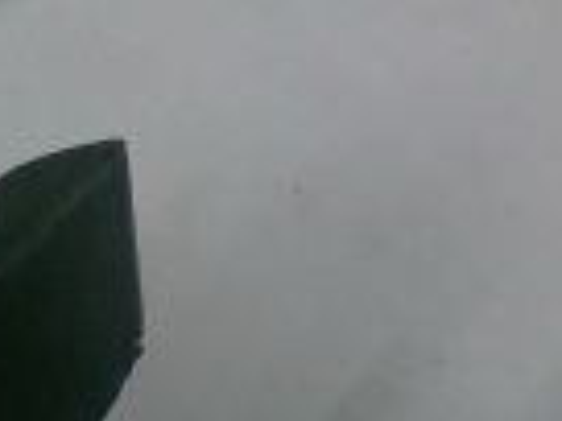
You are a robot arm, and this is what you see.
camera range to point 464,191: 15 centimetres
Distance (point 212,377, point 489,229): 5 centimetres
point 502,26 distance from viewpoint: 18 centimetres
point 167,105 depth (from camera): 17 centimetres
